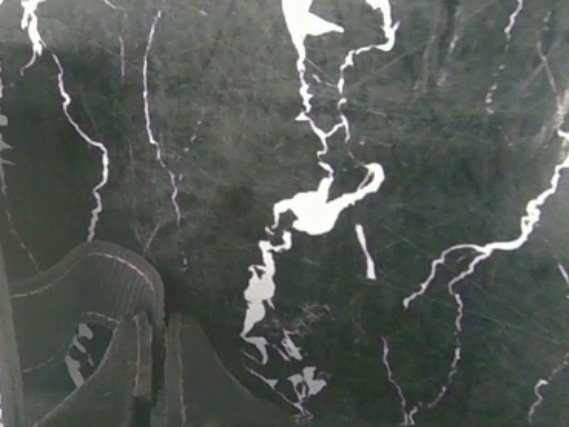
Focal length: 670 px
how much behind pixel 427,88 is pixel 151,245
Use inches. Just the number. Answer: 1.1
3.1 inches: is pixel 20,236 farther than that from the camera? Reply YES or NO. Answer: YES
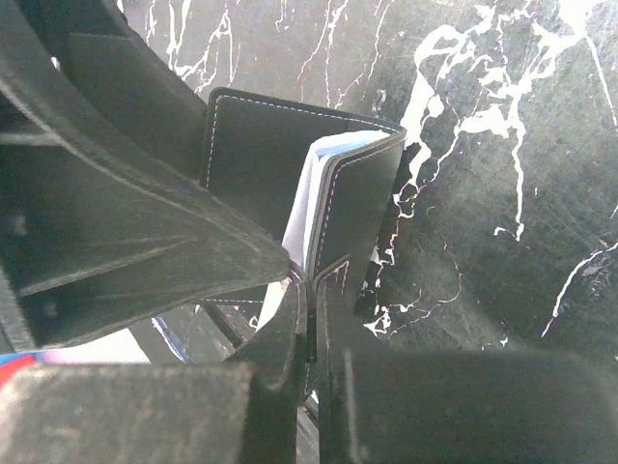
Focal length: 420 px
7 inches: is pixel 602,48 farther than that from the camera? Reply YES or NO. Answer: NO
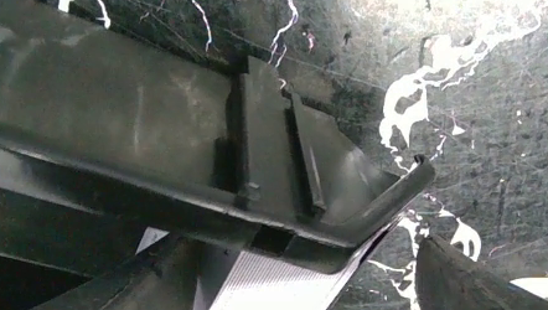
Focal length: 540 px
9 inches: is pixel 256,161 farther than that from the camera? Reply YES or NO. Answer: NO
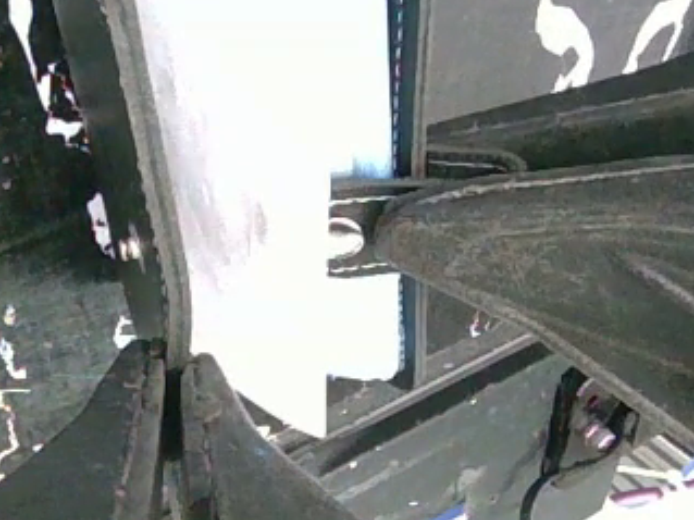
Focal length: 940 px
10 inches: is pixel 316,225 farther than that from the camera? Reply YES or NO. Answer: NO
